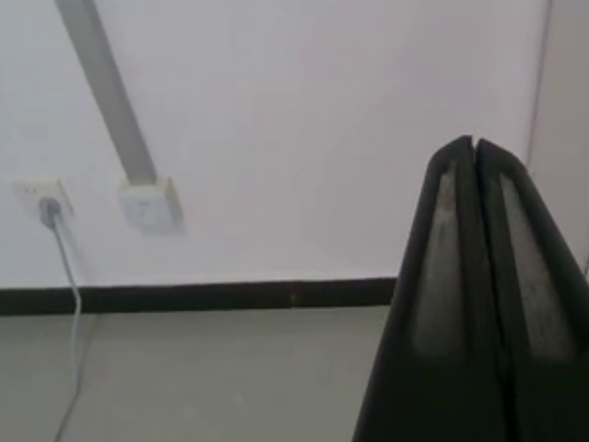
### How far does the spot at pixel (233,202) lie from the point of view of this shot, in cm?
I'd estimate 114.7cm.

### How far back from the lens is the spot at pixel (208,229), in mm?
Estimated at 1202mm.

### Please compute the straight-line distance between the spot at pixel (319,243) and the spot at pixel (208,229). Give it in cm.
~19.9cm

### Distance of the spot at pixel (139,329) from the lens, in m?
1.353m from the camera.

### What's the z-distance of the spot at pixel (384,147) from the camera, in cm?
It's about 102.7cm away.

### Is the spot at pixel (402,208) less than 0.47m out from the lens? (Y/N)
N

